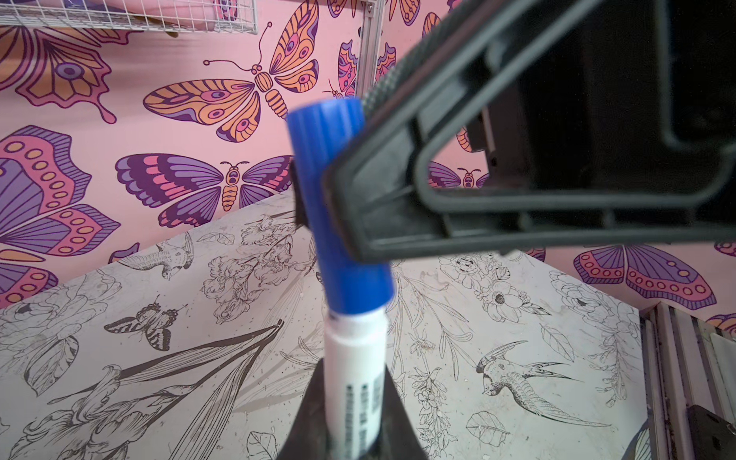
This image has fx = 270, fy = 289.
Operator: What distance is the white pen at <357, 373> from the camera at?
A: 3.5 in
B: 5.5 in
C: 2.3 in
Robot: C
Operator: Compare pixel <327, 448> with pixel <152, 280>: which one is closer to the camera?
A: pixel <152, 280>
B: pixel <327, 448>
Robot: B
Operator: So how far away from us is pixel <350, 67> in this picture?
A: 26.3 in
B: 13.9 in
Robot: A
